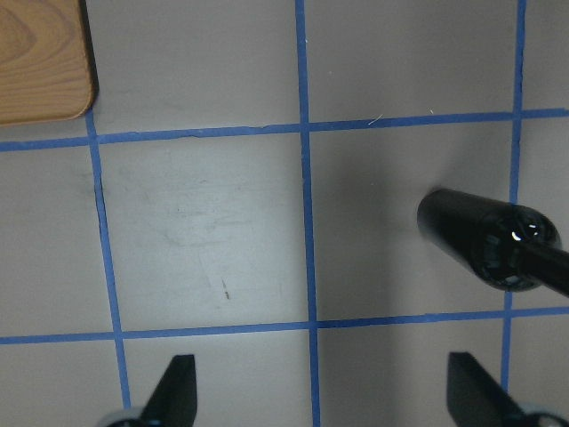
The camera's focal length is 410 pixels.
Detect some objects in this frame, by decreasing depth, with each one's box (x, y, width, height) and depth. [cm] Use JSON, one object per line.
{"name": "brown wooden board", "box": [0, 0, 95, 126], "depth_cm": 45.1}
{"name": "black bottle", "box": [418, 189, 151, 107], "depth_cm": 31.8}

